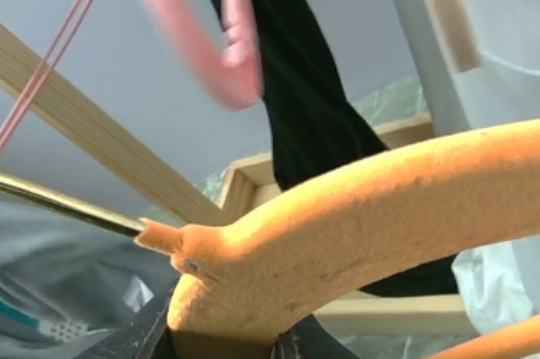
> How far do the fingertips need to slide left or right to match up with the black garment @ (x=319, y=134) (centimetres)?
right by 5.5 centimeters
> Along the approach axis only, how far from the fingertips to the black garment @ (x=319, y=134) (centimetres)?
around 23.3 centimeters
